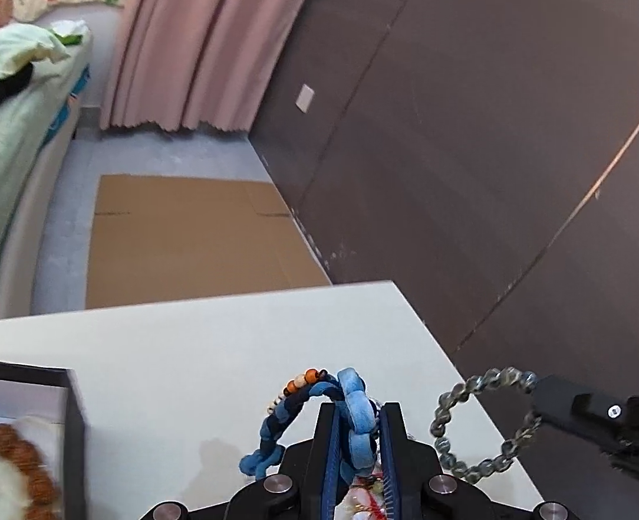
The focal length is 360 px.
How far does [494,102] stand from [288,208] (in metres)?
0.851

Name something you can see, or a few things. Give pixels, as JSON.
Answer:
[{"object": "blue bracelet", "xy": [348, 412]}]

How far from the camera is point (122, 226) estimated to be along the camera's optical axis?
3.156ft

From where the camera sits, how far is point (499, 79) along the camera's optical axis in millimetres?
635

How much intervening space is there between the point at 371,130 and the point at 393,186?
20.0 cm

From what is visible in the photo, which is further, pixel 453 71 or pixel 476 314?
pixel 453 71

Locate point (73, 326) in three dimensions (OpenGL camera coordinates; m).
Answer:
(-0.176, -0.038, -0.213)

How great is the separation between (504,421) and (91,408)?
0.694 meters

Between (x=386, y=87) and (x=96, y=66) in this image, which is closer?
(x=386, y=87)

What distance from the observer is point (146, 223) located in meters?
1.011

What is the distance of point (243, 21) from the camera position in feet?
4.090

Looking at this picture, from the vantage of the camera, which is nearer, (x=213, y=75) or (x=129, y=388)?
(x=129, y=388)

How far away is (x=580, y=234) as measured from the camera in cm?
50.2

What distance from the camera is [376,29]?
37.85 inches

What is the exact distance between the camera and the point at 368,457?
100 millimetres

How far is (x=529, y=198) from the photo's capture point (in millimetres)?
589

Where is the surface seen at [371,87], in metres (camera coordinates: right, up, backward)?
(0.138, 0.509, -0.972)

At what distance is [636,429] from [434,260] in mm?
701
